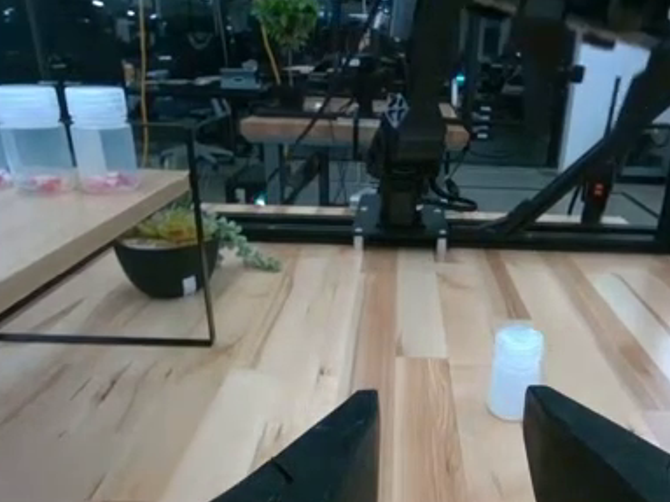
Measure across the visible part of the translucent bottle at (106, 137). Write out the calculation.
Physical size ~ 3.5 cm
Opposite edges: (74, 143), (129, 133)
Apparent size = sqrt((129 - 74)**2 + (143 - 133)**2) = 56 px
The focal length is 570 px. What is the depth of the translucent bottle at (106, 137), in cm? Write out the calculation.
Depth = focal length * physical size / apparent size = 570 * 3.5 / 56 = 35.6 cm
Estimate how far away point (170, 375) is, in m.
0.44
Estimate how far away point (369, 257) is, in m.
0.71
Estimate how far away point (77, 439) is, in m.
0.37
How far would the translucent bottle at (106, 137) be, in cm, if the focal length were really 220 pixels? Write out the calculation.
Depth = focal length * physical size / apparent size = 220 * 3.5 / 56 = 13.8 cm
